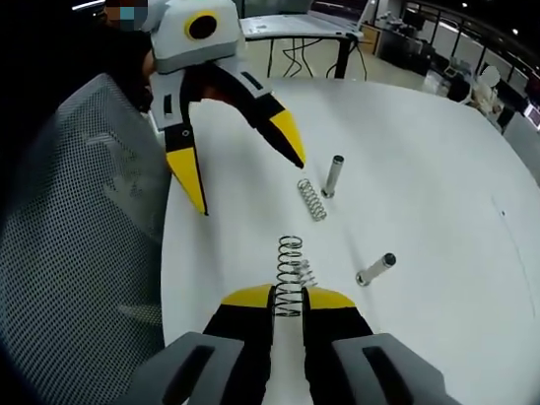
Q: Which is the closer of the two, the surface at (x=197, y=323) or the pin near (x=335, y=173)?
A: It looks like the surface at (x=197, y=323) is nearer.
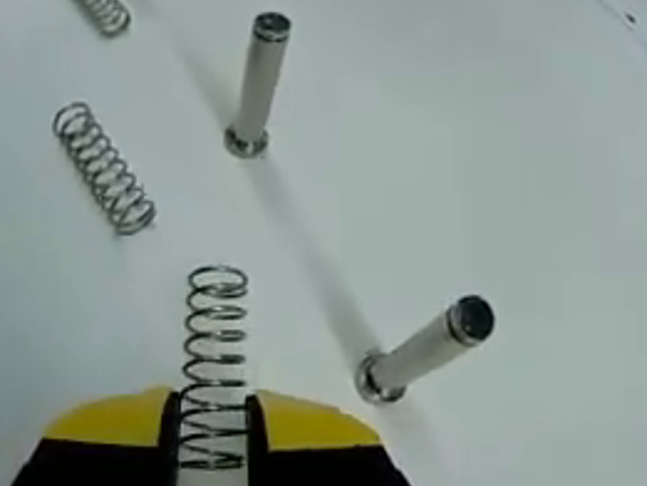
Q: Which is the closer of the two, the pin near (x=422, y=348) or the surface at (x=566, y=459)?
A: It looks like the pin near (x=422, y=348) is nearer.
